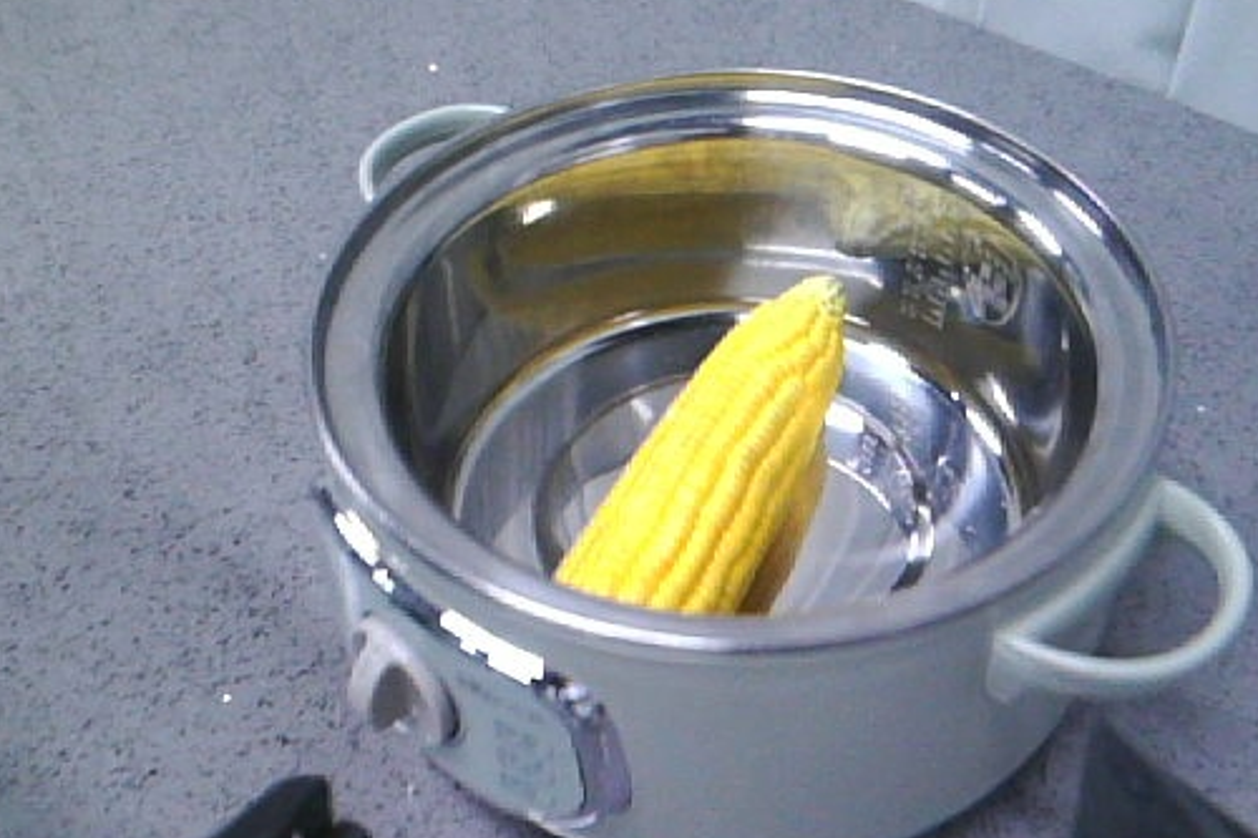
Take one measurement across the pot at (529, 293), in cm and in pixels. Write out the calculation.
True span: about 21.7 cm
Edge pixels: (330, 526), (1163, 415)
Apparent span = sqrt((1163 - 330)^2 + (526 - 415)^2) = 840 px
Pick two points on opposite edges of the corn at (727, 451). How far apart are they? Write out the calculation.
True span: about 4.9 cm
Edge pixels: (667, 410), (798, 499)
Apparent span = sqrt((798 - 667)^2 + (499 - 410)^2) = 158 px
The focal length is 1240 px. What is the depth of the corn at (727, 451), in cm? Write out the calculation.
Distance from the camera = focal length * true span / apparent span = 1240 * 4.9 / 158 = 38.5 cm
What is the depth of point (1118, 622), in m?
0.44
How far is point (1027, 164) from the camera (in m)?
0.38
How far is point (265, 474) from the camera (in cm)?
49.2
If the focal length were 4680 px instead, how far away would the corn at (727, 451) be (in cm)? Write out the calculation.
Distance from the camera = focal length * true span / apparent span = 4680 * 4.9 / 158 = 145.1 cm
